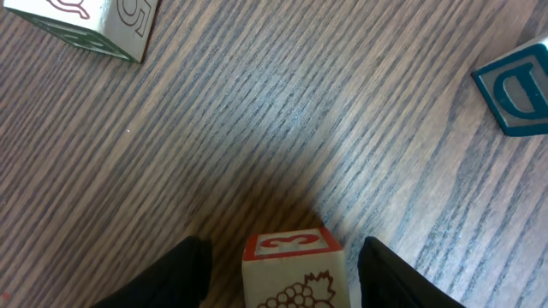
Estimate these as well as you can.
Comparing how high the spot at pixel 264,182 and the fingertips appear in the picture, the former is higher.
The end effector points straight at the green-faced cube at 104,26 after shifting 5 centimeters to the left and 7 centimeters up.
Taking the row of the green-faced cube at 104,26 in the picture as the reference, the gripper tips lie below it.
